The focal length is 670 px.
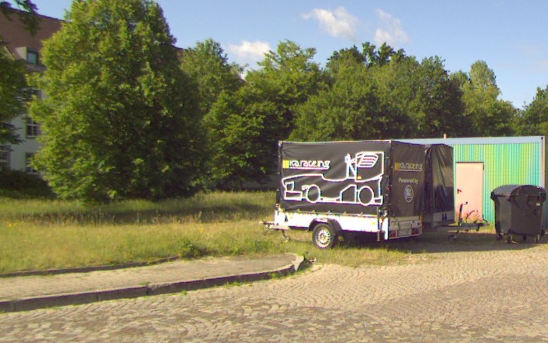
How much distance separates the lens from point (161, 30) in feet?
133

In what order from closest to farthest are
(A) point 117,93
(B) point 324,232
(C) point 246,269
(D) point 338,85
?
1. (C) point 246,269
2. (B) point 324,232
3. (A) point 117,93
4. (D) point 338,85

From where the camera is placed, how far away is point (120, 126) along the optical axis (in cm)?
4099

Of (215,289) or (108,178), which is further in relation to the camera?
(108,178)

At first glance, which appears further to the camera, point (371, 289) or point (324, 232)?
point (324, 232)

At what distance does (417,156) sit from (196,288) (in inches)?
264

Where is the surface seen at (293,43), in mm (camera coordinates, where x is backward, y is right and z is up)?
(-80370, 2536, 14582)

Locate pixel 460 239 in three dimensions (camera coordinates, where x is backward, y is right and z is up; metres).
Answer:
(-15.53, 4.47, -1.58)

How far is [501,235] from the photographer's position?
53.1 feet

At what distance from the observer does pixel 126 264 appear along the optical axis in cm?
1159

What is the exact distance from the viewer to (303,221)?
52.0 feet

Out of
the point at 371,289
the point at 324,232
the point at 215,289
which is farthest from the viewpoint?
the point at 324,232

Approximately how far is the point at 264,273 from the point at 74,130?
2892cm

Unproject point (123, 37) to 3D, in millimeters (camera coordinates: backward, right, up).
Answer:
(-39074, -7972, 7048)

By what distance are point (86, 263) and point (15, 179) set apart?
4120cm

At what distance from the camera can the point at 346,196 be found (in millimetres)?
14624

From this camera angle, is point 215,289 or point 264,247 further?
point 264,247

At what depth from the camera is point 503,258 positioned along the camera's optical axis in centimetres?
1205

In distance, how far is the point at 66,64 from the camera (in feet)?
126

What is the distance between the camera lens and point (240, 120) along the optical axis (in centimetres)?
6441

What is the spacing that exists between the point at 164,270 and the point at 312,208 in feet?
16.4

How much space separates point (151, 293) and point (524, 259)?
672 cm

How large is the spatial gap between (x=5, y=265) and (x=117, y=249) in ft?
5.97
